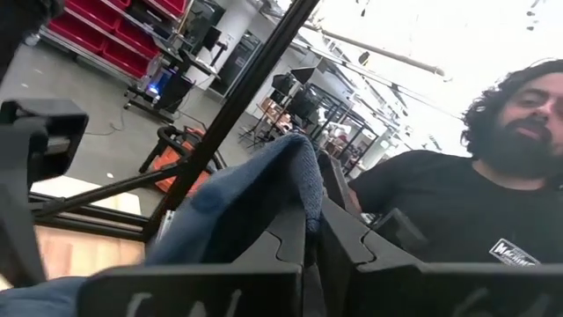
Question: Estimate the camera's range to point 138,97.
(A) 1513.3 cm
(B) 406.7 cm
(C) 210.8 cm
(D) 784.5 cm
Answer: B

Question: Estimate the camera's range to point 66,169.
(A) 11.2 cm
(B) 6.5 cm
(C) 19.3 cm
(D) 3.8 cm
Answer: C

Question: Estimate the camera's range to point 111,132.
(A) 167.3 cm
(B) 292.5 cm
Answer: B

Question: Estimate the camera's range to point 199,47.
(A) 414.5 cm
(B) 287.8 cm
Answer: A

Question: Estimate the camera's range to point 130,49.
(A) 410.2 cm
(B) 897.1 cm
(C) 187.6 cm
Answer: A

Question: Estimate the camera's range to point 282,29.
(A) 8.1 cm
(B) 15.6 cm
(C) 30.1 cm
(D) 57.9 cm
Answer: D

